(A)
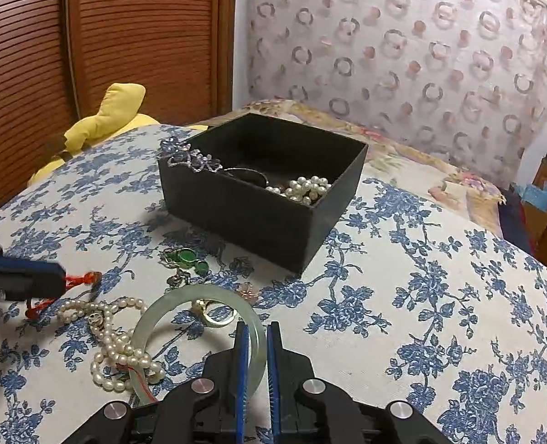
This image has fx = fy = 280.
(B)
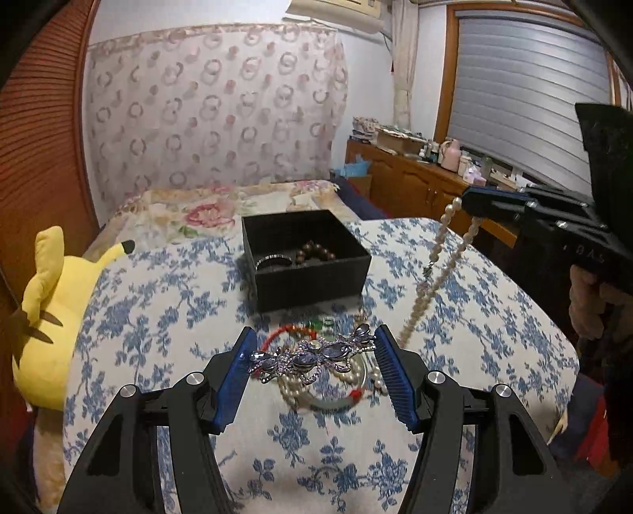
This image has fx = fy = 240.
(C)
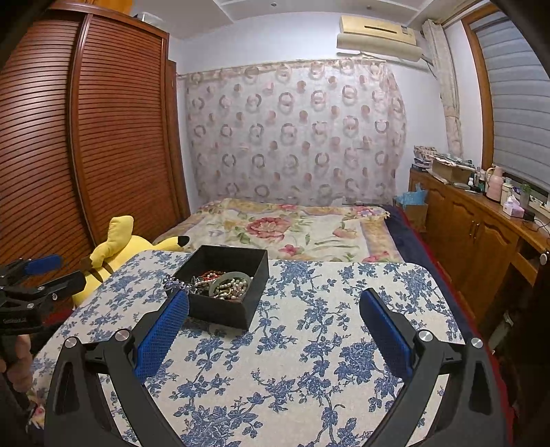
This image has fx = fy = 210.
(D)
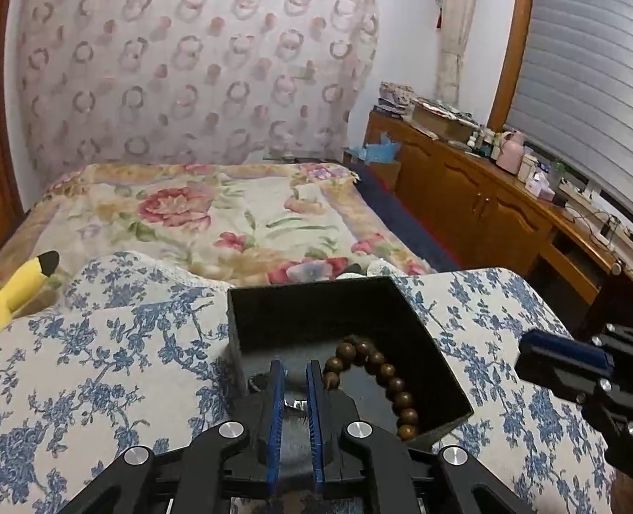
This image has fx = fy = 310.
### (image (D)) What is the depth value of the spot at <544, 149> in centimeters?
136.7 centimetres

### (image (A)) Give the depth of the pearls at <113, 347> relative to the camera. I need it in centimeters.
12.3 centimetres

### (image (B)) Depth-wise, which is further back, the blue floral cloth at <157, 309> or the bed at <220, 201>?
The bed

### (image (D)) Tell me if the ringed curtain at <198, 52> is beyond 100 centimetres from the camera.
Yes

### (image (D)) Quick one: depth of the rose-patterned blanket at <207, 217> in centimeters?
91.8 centimetres

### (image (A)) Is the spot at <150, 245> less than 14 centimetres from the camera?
No

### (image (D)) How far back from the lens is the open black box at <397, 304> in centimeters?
23.3 centimetres

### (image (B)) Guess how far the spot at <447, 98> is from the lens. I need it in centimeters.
144.8 centimetres

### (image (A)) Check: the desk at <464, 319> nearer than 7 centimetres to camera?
No

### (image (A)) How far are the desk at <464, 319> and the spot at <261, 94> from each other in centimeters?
233.8 centimetres

